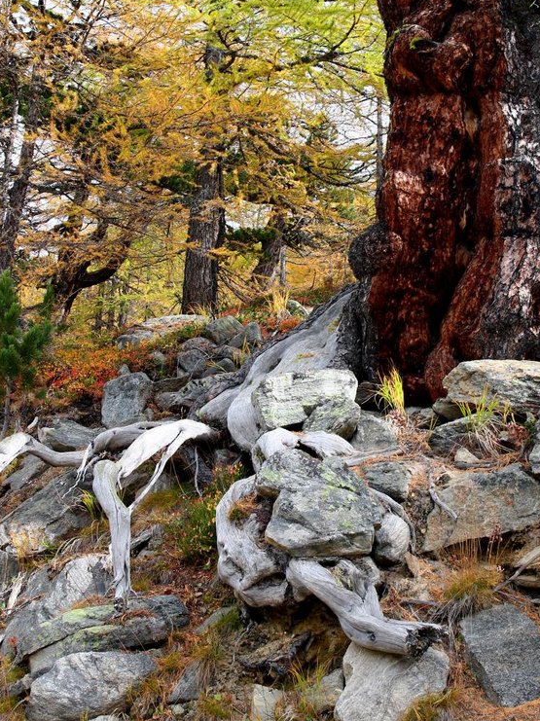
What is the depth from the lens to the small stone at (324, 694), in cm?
355.9
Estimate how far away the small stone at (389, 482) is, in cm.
456.2
